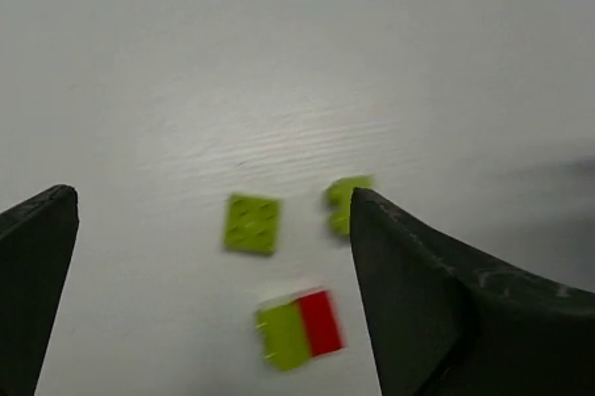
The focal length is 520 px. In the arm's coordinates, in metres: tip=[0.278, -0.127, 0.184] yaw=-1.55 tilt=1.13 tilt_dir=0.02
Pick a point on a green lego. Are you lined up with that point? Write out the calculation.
Green lego: at (253, 219)
Going straight down, the gripper lands at: (225, 236)
Error right in the image ≈ 0.016 m
Error up in the image ≈ 0.010 m
Image right, in the arm's axes = (cos(yaw), sin(yaw)) = (cos(-1.55), sin(-1.55)) = (0.021, -1.000)
Image up, in the arm's axes = (-sin(yaw), cos(yaw)) = (1.000, 0.021)
Move = error right * image right + error up * image up = 0.016 * (0.021, -1.000) + 0.010 * (1.000, 0.021) = (0.010, -0.016) m
New position = tip + move = (0.278, -0.127) + (0.010, -0.016) = (0.288, -0.143) m
Length of the move = sqrt(0.010^2 + (-0.016)^2) = 0.019 m
Lined up (within 0.02 m)? 0.019 < 0.02, so yes
